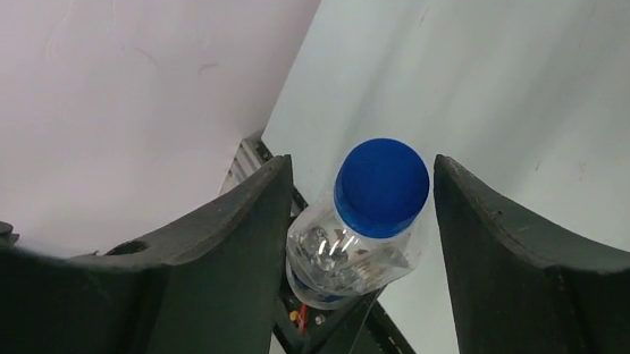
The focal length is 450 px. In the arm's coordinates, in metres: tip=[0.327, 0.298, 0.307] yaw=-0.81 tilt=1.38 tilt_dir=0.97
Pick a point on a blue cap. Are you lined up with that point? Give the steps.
Blue cap: at (381, 185)
Going straight down, the gripper lands at: (362, 164)
Gap right in the picture ~ 0.007 m
Gap up in the picture ~ -0.008 m
Picture right, in the arm's axes = (cos(yaw), sin(yaw)) = (cos(-0.81), sin(-0.81)) = (0.689, -0.724)
Picture up, in the arm's axes = (-sin(yaw), cos(yaw)) = (0.724, 0.689)
Move = gap right * picture right + gap up * picture up = 0.007 * (0.689, -0.724) + (-0.008) * (0.724, 0.689) = (-0.001, -0.011) m
New position = tip + move = (0.327, 0.298) + (-0.001, -0.011) = (0.326, 0.287) m
Length of the move = sqrt((-0.001)**2 + (-0.011)**2) = 0.011 m
Lined up (within 0.02 m)? 0.011 < 0.02, so yes
